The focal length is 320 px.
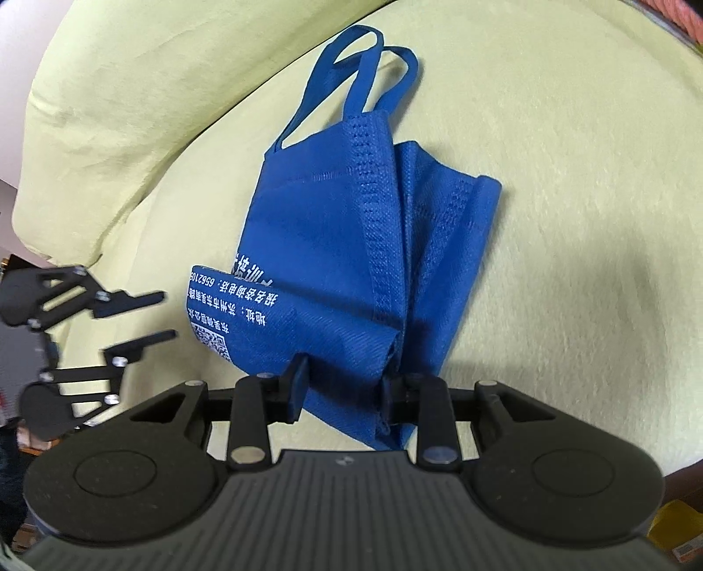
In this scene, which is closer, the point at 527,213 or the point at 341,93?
the point at 527,213

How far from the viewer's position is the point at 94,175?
64.8 centimetres

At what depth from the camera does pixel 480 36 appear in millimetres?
246

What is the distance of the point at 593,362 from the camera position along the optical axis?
0.137 meters

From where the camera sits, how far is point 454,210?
0.203m

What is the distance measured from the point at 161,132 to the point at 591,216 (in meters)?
0.743

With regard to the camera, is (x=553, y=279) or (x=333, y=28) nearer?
(x=553, y=279)

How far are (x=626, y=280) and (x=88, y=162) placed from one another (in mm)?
982

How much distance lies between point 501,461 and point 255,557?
0.049m

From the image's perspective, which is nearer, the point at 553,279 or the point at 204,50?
the point at 553,279

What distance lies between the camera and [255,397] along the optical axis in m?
0.082

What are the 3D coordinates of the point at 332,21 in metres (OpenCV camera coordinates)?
(-0.017, -0.410, 0.391)

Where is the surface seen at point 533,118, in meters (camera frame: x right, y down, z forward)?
(0.143, -0.125, 0.195)

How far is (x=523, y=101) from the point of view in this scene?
20.3 centimetres

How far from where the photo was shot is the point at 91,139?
0.545m

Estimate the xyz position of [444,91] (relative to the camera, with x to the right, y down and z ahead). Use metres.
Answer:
(0.090, -0.173, 0.248)

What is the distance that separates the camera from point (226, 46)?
16.30 inches

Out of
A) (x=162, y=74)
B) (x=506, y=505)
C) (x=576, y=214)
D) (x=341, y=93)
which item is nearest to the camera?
(x=506, y=505)

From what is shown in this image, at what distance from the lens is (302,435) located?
23.1 cm

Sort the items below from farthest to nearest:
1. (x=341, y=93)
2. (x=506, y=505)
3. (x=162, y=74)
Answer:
(x=162, y=74) > (x=341, y=93) > (x=506, y=505)

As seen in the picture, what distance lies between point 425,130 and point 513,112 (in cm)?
7.7

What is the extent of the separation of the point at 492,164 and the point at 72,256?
4.508 ft

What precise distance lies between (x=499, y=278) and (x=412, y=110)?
6.88 inches
